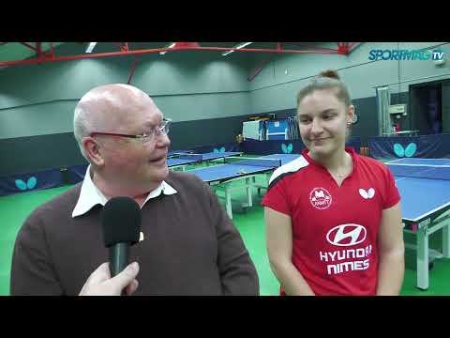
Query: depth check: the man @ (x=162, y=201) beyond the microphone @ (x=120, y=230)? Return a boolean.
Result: true
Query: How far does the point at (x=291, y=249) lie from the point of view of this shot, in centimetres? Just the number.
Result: 118.6
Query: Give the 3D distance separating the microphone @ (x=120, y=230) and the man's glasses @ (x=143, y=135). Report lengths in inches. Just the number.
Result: 10.0
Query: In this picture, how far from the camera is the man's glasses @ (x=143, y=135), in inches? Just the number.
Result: 39.2
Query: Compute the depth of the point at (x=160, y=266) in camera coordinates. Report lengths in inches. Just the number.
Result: 39.1
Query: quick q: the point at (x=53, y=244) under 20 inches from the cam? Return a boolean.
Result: false
